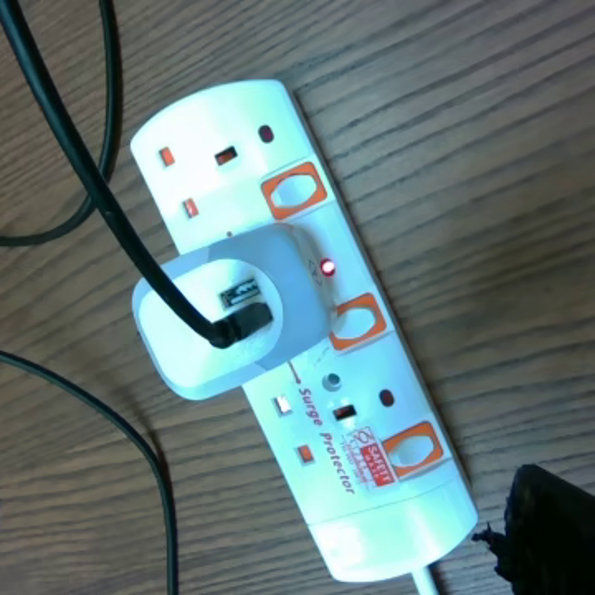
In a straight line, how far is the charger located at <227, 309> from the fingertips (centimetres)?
8.8 centimetres

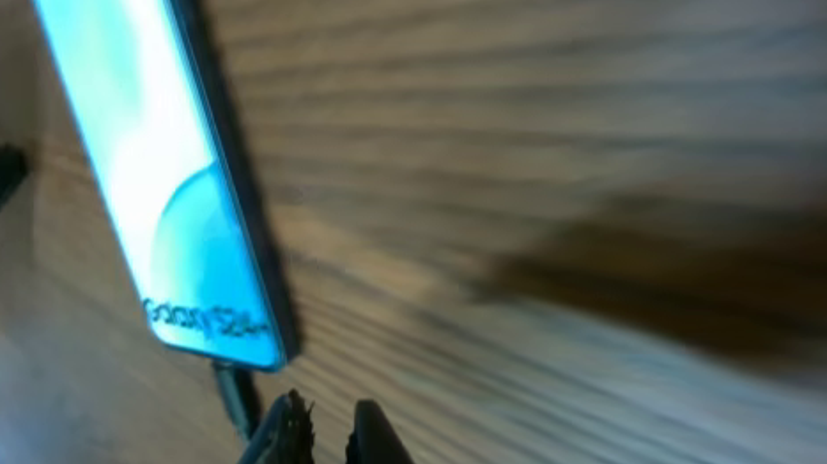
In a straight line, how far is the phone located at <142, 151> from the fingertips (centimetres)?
10.1 centimetres

